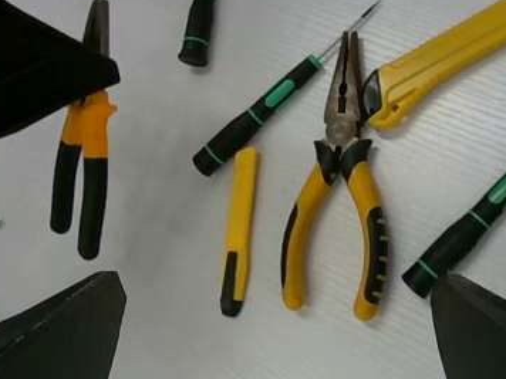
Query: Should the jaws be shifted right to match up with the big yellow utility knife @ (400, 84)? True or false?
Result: True
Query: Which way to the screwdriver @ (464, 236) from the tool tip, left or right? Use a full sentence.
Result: To reach the screwdriver @ (464, 236), the hand has to go right.
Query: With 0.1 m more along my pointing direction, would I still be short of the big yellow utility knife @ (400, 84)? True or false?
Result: True
